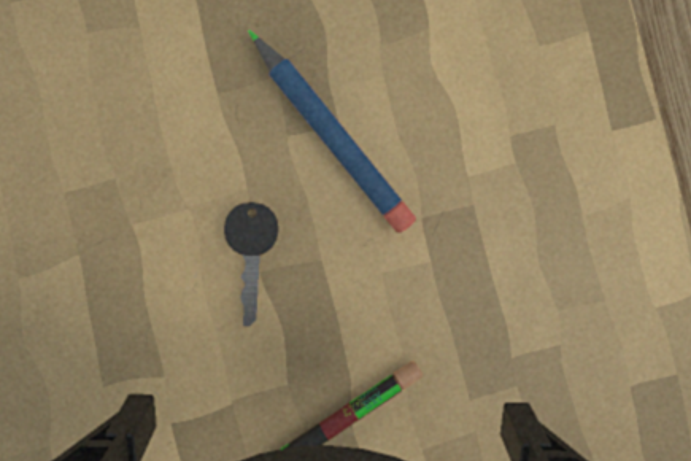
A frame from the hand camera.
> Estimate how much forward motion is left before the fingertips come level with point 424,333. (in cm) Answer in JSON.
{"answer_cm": 7.9}
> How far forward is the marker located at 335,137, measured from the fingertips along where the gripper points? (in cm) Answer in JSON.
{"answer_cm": 9.3}
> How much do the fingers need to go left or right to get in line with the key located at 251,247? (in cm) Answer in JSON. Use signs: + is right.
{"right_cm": -3.5}
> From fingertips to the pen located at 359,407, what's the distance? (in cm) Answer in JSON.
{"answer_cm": 7.2}
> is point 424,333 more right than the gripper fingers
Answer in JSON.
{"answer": true}
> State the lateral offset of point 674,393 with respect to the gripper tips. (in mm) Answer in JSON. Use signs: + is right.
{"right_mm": 165}
